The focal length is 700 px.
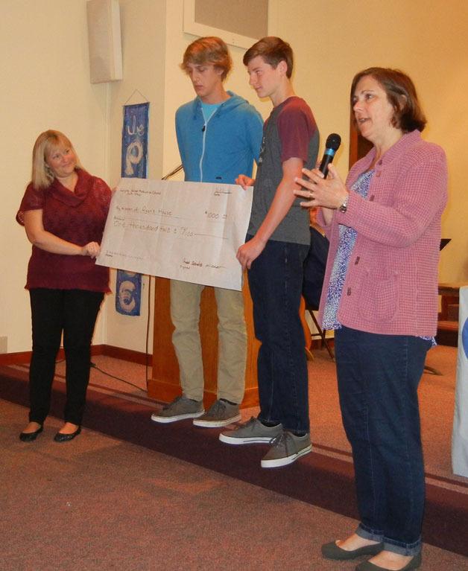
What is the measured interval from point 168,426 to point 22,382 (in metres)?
1.31

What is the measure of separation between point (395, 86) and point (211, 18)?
3343 mm

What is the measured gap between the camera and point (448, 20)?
7195mm

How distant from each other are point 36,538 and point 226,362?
114cm

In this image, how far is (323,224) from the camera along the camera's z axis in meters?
2.30

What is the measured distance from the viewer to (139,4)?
488cm

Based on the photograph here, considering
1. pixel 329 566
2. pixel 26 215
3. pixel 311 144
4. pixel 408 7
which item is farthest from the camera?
pixel 408 7

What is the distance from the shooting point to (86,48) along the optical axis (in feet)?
16.8

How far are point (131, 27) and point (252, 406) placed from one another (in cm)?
284

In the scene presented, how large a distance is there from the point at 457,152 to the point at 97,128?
4140mm

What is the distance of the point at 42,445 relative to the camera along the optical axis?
3402 mm

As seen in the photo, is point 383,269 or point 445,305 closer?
point 383,269

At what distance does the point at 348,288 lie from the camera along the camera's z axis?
2.02 meters

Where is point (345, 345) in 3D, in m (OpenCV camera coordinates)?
(0.33, 0.18, 2.07)

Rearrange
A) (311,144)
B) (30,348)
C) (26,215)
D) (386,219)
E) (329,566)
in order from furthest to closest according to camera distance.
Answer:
(30,348) > (26,215) > (311,144) > (329,566) > (386,219)

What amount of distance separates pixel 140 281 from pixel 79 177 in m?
1.66

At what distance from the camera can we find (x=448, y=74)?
7.31m

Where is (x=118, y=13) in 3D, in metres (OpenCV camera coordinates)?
(-0.81, -1.91, 4.94)

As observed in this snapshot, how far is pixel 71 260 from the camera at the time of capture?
336 cm

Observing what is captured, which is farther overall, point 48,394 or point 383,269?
point 48,394

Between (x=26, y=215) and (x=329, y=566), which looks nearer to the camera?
(x=329, y=566)

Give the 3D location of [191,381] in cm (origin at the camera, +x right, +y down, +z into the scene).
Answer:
(-20, 45, 329)

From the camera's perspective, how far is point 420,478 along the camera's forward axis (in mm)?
2023
